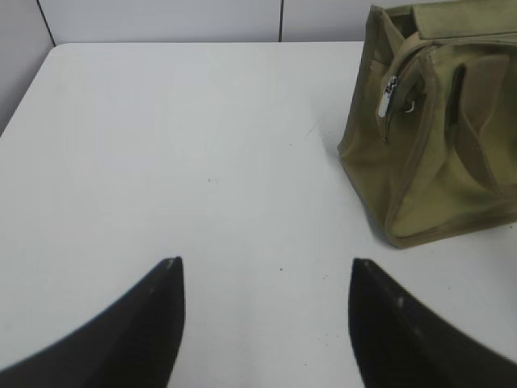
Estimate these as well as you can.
Q1. What forward advance puts the fingertips level with the bag at column 441, row 129?
(a) 329 millimetres (b) 215 millimetres
A1. (b) 215 millimetres

Q2. Is the bag at column 441, row 129 to the gripper's left or to its right?
(a) left (b) right
A2. (b) right

